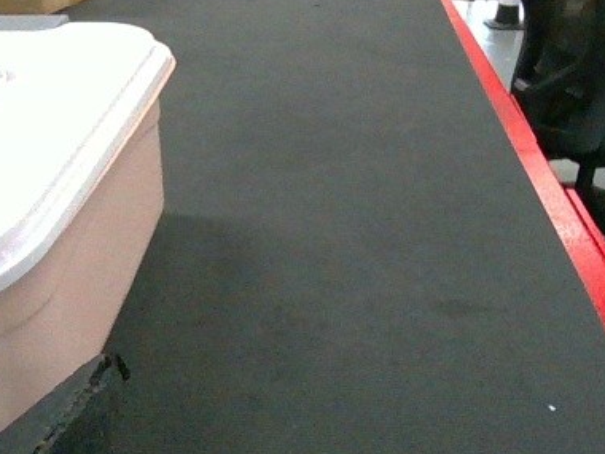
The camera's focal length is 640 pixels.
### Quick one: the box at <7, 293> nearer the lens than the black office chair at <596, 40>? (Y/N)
Y

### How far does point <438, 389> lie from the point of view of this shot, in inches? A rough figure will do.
15 inches

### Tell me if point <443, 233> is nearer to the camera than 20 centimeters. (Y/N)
N

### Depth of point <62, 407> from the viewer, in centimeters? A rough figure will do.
9 centimeters

